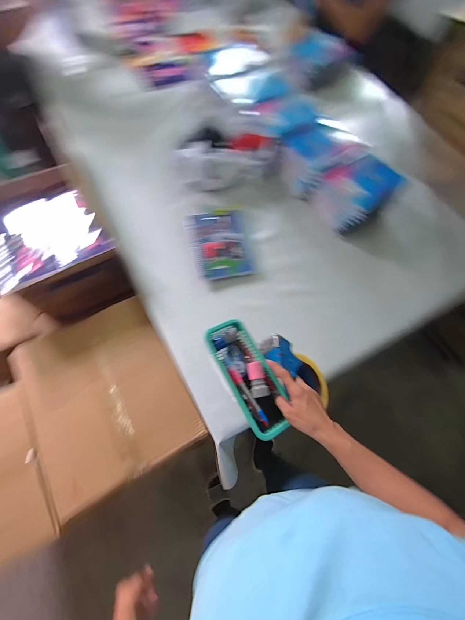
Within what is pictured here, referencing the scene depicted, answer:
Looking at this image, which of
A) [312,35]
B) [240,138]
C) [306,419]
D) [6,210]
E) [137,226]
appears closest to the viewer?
[306,419]

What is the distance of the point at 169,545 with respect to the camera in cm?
135.8

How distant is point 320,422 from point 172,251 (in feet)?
1.811

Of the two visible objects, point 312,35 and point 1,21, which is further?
point 312,35

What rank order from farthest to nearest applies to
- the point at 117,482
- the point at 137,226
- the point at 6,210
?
the point at 6,210 → the point at 137,226 → the point at 117,482

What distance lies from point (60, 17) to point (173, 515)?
2.339 meters

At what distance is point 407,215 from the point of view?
86.9cm

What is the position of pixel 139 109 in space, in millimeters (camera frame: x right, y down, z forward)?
(-376, -814, 1111)

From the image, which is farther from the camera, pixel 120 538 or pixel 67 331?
pixel 120 538

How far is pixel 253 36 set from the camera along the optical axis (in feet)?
4.191

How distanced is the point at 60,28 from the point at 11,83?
327mm

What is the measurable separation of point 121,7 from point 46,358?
175.8cm

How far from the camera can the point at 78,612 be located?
1.312m

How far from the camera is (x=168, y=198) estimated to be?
82.2 cm

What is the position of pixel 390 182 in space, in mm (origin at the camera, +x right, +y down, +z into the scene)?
(488, -395, 846)

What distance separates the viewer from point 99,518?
145.6 cm

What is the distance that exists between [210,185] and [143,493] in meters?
1.551

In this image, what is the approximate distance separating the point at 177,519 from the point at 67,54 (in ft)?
7.469

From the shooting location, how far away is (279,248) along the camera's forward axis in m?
0.768

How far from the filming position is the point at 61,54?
1.235m

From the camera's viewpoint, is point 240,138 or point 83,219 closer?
point 240,138

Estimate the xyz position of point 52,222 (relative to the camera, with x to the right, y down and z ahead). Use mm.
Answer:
(-760, -371, 1156)

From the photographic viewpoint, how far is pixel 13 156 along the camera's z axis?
162.9 cm
